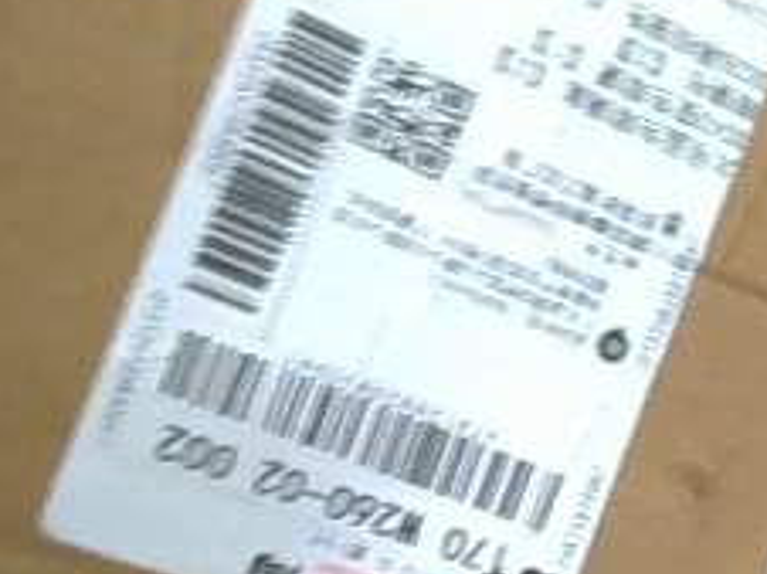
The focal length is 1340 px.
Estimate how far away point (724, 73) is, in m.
0.198
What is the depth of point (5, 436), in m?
0.172
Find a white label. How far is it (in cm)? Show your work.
Pixel: (497, 73)
Edges: (214, 90), (691, 279)
Span in the image = √((691 - 214)² + (279 - 90)²) = 513 px
Physical span ≈ 7.3 cm
Distance = focal length × physical span / span in the image = 1340 × 7.3 / 513 = 19.1 cm
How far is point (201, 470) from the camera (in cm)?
18.0
